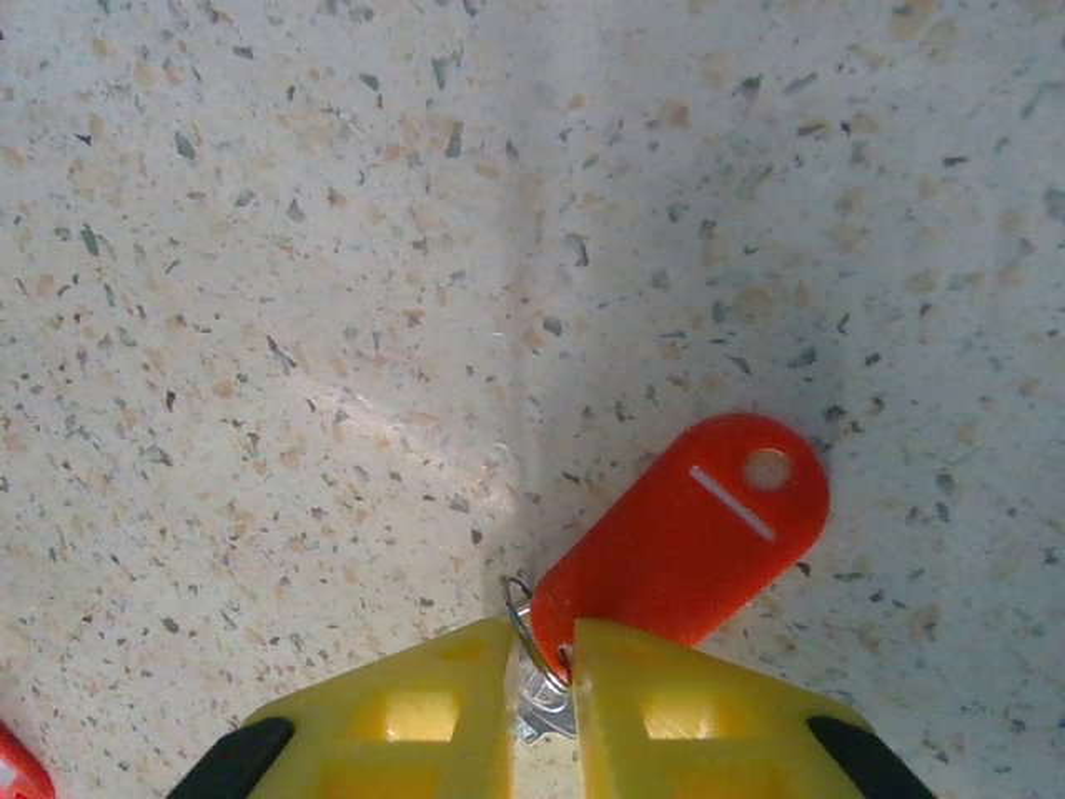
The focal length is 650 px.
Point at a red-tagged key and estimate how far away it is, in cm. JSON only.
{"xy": [729, 506], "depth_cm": 8.3}
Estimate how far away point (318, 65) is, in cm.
8.9
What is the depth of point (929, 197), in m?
0.071
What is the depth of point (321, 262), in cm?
9.7
